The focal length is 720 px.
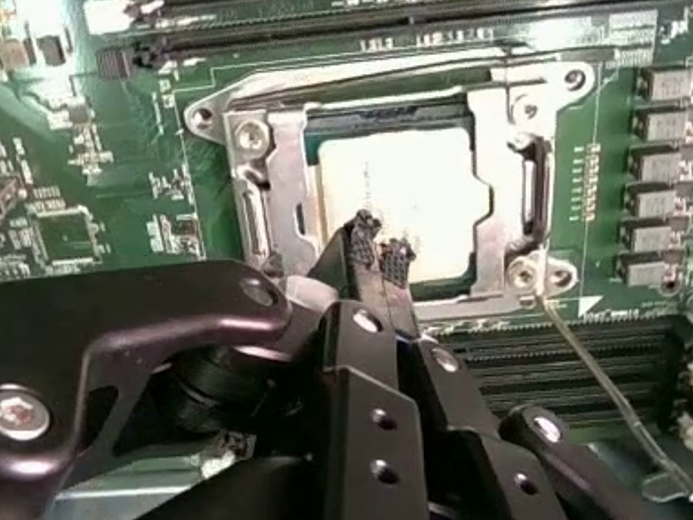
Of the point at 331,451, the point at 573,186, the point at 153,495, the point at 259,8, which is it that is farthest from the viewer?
the point at 153,495

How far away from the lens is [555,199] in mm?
200

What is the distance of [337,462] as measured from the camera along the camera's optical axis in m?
0.082

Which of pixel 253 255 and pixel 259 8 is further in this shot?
pixel 253 255

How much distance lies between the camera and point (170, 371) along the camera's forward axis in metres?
0.109

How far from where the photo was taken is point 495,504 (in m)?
0.091

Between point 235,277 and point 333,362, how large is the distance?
0.023 m

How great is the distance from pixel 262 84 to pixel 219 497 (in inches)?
4.98

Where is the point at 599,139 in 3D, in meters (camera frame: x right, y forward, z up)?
(0.066, 0.194, 0.031)

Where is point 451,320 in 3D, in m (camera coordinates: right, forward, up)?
(0.031, 0.216, -0.018)

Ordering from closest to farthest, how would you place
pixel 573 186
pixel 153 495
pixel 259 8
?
pixel 259 8
pixel 573 186
pixel 153 495

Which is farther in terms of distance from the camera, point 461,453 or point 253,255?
point 253,255

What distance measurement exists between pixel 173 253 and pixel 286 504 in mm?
134

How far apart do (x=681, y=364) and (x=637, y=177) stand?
2.35 inches

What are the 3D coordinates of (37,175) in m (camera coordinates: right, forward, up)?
(-0.084, 0.193, 0.023)

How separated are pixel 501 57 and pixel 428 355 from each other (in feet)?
0.285

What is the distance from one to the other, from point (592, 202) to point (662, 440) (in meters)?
0.091

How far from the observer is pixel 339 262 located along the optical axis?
0.515 feet

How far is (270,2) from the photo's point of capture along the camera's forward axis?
174mm

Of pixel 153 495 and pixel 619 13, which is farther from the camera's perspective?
pixel 153 495

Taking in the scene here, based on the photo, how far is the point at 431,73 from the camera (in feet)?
0.603

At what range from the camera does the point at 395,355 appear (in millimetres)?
123

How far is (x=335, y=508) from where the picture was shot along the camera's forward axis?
0.243 ft
